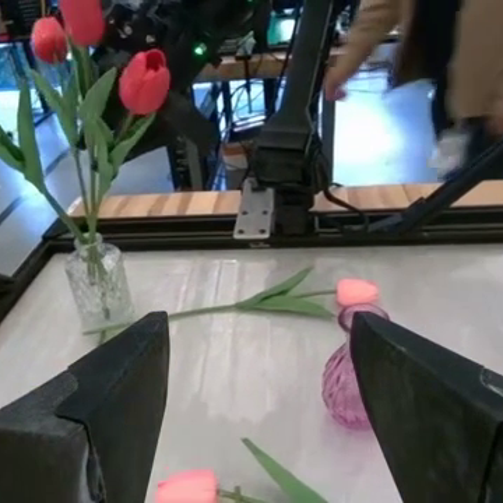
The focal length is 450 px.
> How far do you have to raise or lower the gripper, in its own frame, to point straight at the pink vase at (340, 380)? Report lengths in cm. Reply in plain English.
The TCP, moving up or down in the tool frame to center on the pink vase at (340, 380), needs to go 16.3cm down.
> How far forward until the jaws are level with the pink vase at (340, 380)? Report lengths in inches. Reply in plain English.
For the fingertips to be even with the pink vase at (340, 380), the arm must advance 8.3in.
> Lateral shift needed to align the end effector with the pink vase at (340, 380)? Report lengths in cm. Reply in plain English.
The side offset from the fingertips to the pink vase at (340, 380) works out to 8.7cm to the right.
